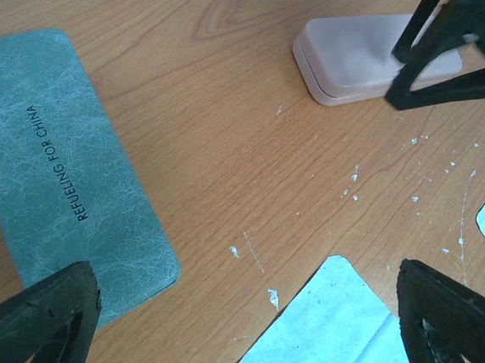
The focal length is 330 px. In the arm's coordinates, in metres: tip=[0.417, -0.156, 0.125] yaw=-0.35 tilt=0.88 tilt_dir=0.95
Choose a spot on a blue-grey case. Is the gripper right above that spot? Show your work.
Blue-grey case: pixel (66, 167)
Spot straight below the gripper: (185, 292)
Gap right in the image ≈ -0.070 m
Gap up in the image ≈ 0.057 m
Image right, in the arm's axes = (cos(yaw), sin(yaw)) = (cos(-0.35), sin(-0.35)) = (0.939, -0.343)
Image up, in the arm's axes = (-sin(yaw), cos(yaw)) = (0.343, 0.939)
Move = gap right * image right + gap up * image up = -0.070 * (0.939, -0.343) + 0.057 * (0.343, 0.939) = (-0.046, 0.078) m
Goal = tip + move = (0.417, -0.156) + (-0.046, 0.078) = (0.371, -0.078) m
Length of the move = sqrt((-0.046)^2 + 0.078^2) = 0.091 m
Lined up (within 0.02 m)? 0.091 >= 0.02, so no
